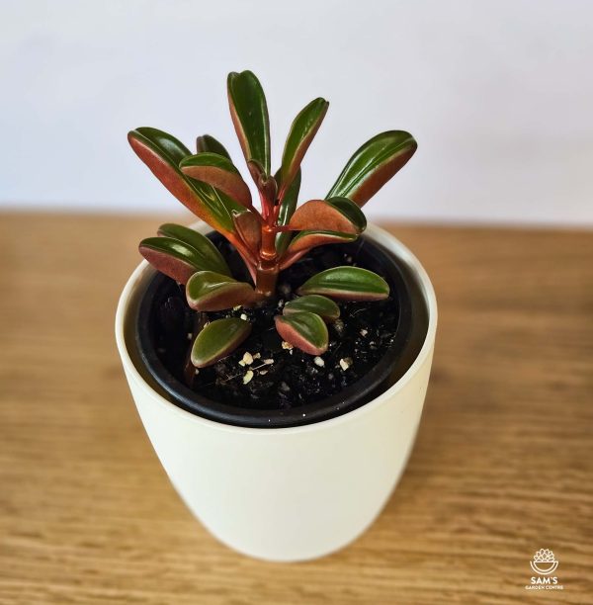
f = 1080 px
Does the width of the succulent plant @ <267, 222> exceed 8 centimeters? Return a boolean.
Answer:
True
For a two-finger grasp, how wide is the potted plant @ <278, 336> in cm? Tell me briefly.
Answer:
It's about 13.3 centimeters across.
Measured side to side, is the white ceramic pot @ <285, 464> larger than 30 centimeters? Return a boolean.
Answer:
False
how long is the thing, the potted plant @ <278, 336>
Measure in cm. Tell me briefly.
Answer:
That's around 20.2 centimeters.
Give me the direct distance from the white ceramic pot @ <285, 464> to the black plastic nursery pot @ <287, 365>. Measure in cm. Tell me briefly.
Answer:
4.3 centimeters or so.
